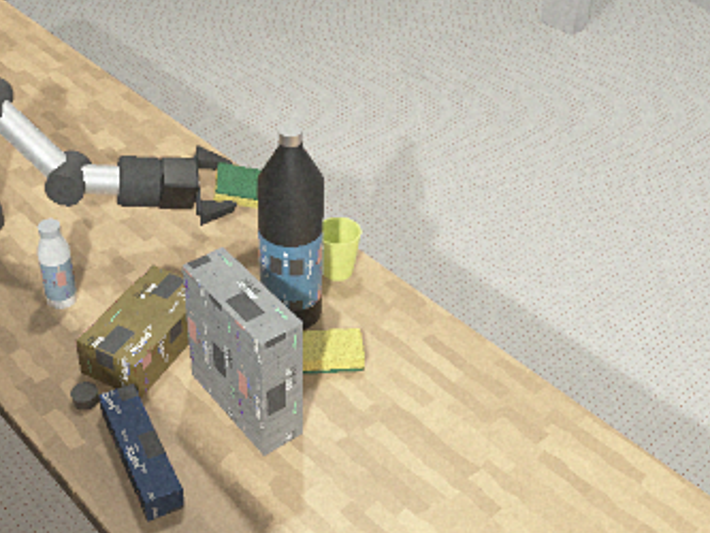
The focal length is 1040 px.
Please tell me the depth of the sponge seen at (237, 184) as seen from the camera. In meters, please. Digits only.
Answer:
1.54
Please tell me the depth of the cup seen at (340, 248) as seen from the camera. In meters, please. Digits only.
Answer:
1.50
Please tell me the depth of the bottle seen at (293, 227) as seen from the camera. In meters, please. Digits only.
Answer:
1.35
